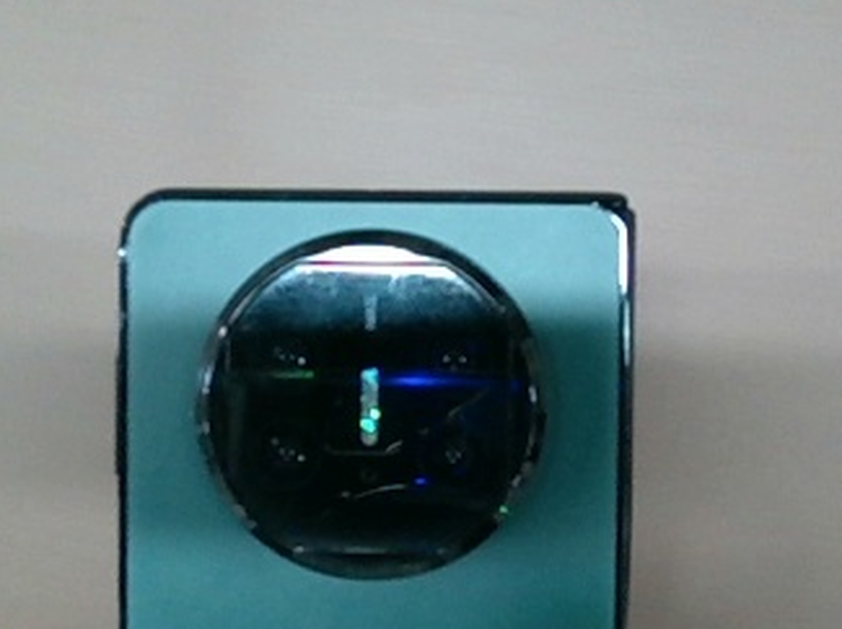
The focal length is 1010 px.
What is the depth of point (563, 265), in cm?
13.2
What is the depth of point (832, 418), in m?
0.203
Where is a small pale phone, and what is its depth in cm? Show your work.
Position in the image: (376, 384)
Endpoints: (123, 575), (623, 575)
Apparent size = 623 - 123 = 500 px
True size ~ 6.7 cm
Depth = focal length * true size / apparent size = 1010 * 6.7 / 500 = 13.5 cm
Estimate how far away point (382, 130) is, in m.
0.199
